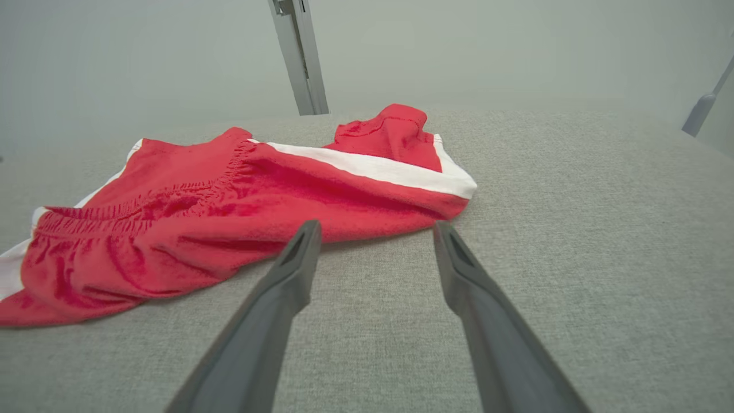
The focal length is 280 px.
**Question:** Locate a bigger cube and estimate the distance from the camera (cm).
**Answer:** I can't find the bigger cube in this picture.

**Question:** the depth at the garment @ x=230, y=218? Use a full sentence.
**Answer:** The camera sees the garment @ x=230, y=218 at a depth of 18.0 cm.

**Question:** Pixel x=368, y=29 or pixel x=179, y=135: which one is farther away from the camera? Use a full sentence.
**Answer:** Looking at pixel x=368, y=29 and pixel x=179, y=135, the one further back is pixel x=368, y=29.

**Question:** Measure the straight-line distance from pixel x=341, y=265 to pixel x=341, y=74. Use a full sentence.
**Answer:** The segment joining pixel x=341, y=265 and pixel x=341, y=74 has a length of 56.9 cm.

